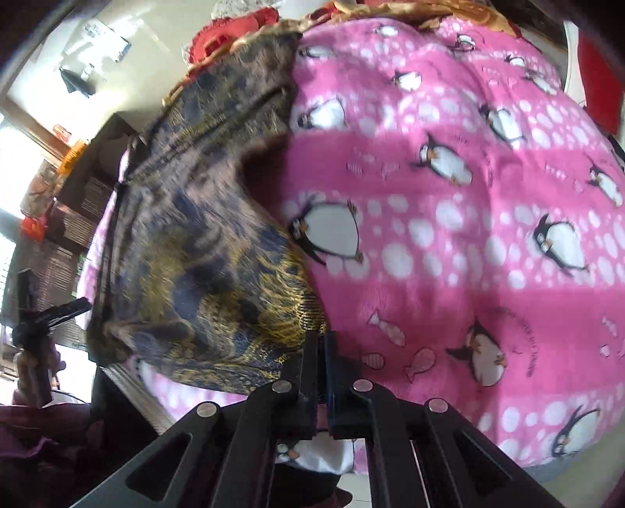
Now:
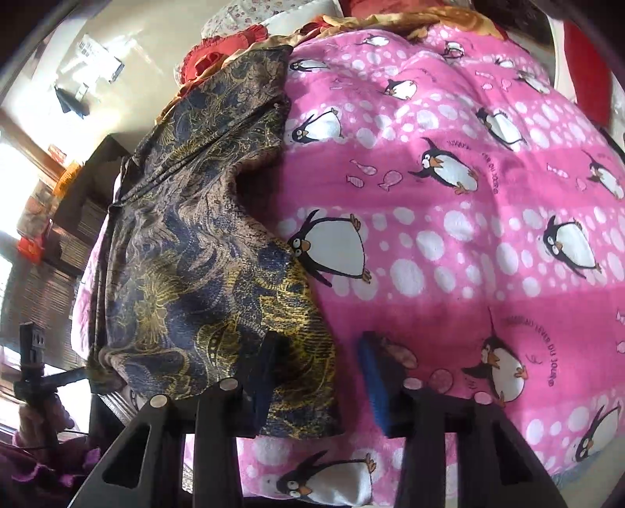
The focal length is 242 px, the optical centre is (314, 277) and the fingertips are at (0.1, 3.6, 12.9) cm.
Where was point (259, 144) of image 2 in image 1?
[265, 128]
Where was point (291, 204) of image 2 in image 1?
[292, 187]
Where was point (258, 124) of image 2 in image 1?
[265, 108]
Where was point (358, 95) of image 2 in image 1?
[363, 84]
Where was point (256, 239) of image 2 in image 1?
[259, 222]
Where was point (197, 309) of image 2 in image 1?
[202, 282]
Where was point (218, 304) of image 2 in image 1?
[222, 278]
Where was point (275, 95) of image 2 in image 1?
[283, 81]
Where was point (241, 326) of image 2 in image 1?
[242, 299]
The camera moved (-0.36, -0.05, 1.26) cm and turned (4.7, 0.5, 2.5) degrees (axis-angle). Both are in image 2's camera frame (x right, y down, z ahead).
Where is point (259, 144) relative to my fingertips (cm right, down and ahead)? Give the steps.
Same point in image 1: (265, 128)
Lens distortion: too large to triangulate
Depth by eye: about 21.0 cm
Right of the camera: about -5.5 cm
Down from the camera: about -13.3 cm
Offset = (right, down, depth) - fingertips = (-5.5, -13.3, 21.0) - (0.1, 3.6, 12.9) = (-5.6, -16.9, 8.1) cm
Between the fingers? no
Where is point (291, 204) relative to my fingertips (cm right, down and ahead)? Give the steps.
Same point in image 1: (292, 187)
Lens distortion: small
Corrected for the turn = (292, 187) rotated by (-4.7, -0.5, -2.5) degrees = (287, 210)
Disparity in y = 210 - 204 = 6 px, too small to triangulate
Depth by eye: about 16.6 cm
Right of the camera: about -1.7 cm
Down from the camera: about -5.2 cm
Offset = (right, down, depth) - fingertips = (-1.7, -5.2, 16.6) - (0.1, 3.6, 12.9) = (-1.8, -8.8, 3.7) cm
Between the fingers? no
